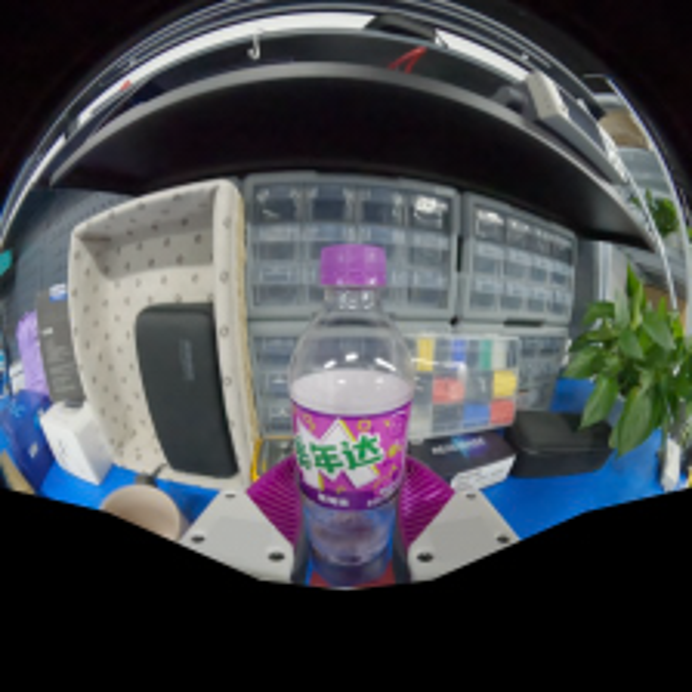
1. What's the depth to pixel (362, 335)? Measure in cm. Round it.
10
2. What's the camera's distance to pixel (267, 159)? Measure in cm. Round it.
37
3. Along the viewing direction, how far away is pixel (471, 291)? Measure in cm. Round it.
35
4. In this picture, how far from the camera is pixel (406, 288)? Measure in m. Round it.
0.34
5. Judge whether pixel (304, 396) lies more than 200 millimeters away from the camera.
No
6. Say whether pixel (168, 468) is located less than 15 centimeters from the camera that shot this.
No
